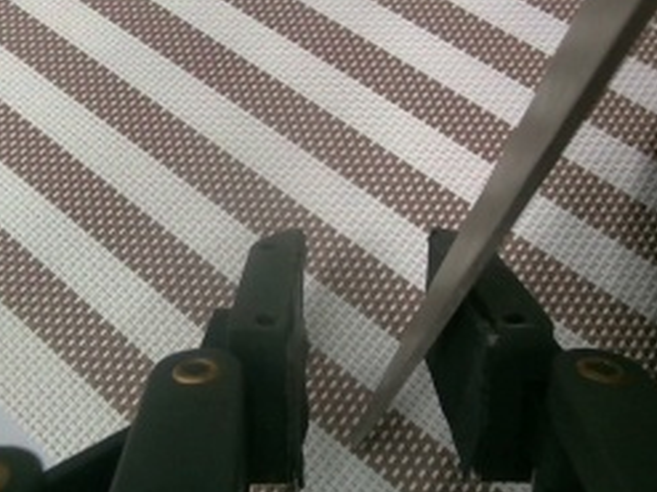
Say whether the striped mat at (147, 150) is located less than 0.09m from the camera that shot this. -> nope
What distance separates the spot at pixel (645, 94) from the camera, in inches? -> Estimated at 5.4in.
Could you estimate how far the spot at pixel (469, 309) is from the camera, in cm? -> It's 7.7cm away.
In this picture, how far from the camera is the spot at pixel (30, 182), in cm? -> Its depth is about 13.1cm.
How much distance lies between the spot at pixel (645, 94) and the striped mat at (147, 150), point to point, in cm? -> Around 11.7cm.
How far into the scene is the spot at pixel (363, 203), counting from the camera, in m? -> 0.127m.
